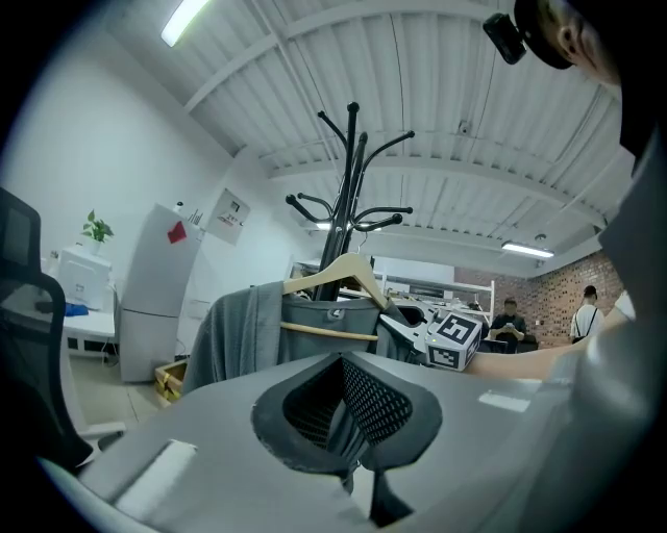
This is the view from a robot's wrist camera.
1. How far back from the lens is the point at <392, 154>?
149 centimetres.
2. Judging from the image, how far is the point at <297, 234> from the point at <392, 154>?
238 centimetres.
3. I'd like the distance from the camera to the point at <321, 162>.
182 centimetres.
